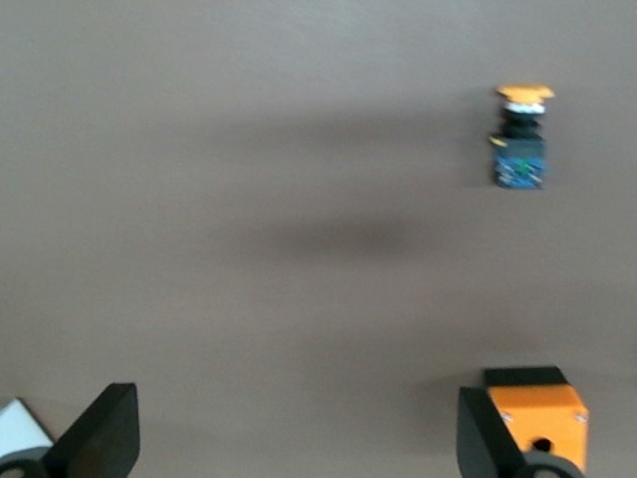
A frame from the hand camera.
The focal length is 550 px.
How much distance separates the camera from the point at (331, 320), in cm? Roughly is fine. about 51 centimeters
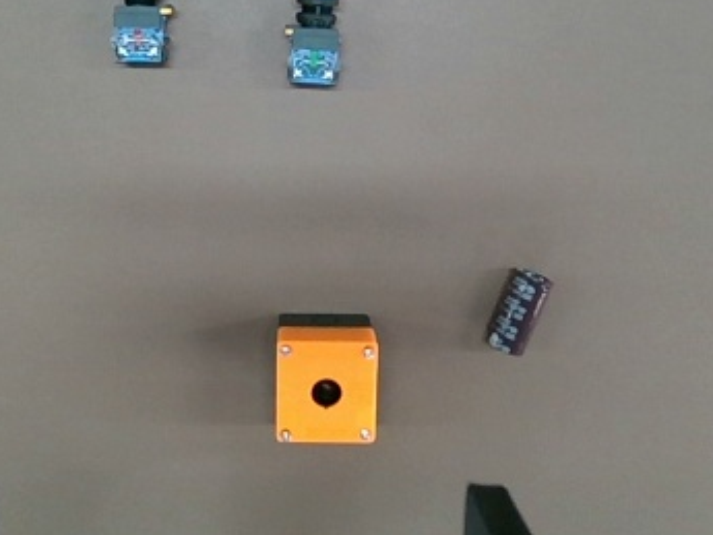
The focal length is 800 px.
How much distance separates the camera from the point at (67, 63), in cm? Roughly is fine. about 56 centimeters
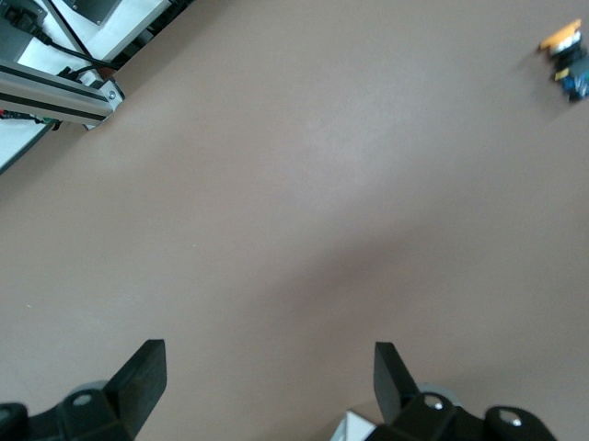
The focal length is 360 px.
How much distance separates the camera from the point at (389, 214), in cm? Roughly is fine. about 48 centimeters
